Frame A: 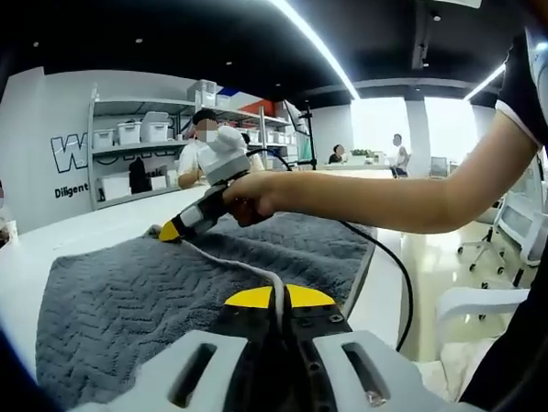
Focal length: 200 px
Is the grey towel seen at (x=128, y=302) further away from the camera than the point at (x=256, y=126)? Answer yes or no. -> No
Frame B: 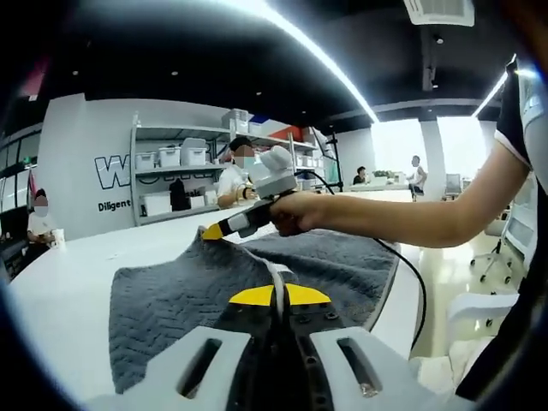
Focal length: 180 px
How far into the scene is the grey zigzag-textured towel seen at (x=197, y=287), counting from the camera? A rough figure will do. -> 21 centimetres or so.
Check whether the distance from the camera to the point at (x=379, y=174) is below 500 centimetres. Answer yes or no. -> Yes
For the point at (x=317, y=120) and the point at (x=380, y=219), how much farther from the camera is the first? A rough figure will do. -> Close to 451 centimetres.
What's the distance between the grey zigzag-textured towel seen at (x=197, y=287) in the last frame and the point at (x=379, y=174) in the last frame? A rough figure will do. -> About 399 centimetres.
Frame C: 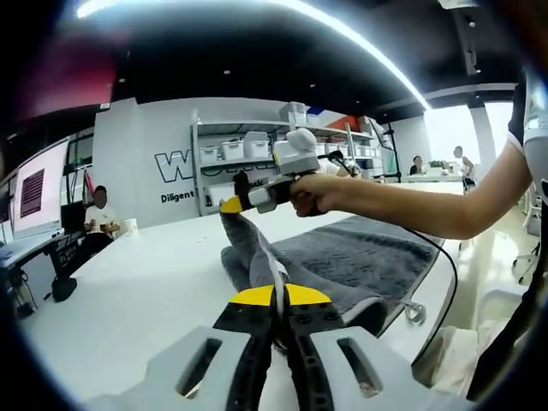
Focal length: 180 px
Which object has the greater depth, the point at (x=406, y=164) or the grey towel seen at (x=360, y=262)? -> I'd go with the point at (x=406, y=164).
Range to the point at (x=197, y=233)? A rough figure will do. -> Maybe 64 centimetres.
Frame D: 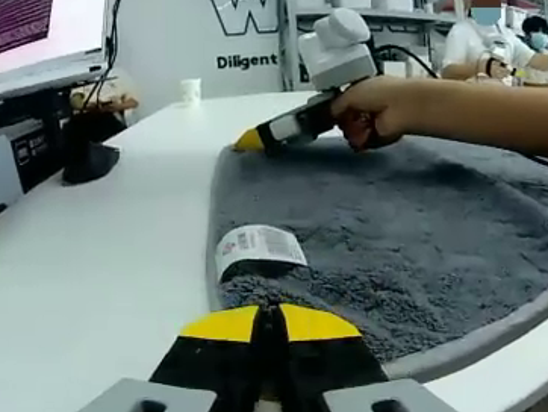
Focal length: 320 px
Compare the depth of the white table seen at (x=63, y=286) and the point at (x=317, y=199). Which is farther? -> The point at (x=317, y=199) is more distant.
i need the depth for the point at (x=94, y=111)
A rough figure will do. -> Approximately 190 centimetres.
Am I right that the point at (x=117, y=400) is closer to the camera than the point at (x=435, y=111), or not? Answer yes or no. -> Yes
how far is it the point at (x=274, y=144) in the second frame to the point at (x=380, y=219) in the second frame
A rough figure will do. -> Just about 376 centimetres.
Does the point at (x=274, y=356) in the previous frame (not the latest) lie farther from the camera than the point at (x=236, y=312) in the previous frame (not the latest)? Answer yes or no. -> Yes
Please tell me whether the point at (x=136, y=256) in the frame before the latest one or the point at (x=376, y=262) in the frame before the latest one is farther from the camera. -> I think the point at (x=136, y=256) in the frame before the latest one.
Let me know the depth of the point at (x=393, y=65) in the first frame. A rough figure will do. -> Its depth is about 291 centimetres.
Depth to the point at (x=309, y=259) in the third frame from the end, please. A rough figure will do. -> Maybe 27 centimetres.
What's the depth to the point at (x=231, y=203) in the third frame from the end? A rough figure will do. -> Its depth is about 151 centimetres.
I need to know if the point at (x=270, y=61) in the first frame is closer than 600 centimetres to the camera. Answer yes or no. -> Yes
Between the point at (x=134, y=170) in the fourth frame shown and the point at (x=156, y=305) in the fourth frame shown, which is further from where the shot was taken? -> The point at (x=134, y=170) in the fourth frame shown is further.
